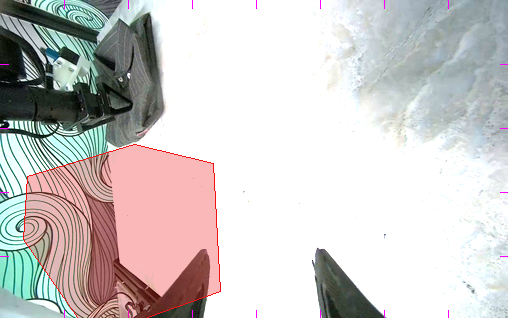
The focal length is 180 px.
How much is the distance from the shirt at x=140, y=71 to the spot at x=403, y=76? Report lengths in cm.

Approximately 44.4cm.

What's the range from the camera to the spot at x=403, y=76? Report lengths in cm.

The spot at x=403, y=76 sits about 15.2cm away.

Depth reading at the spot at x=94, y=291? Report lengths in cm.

Close to 60.5cm.

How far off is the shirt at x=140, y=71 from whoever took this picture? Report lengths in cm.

About 37.3cm.

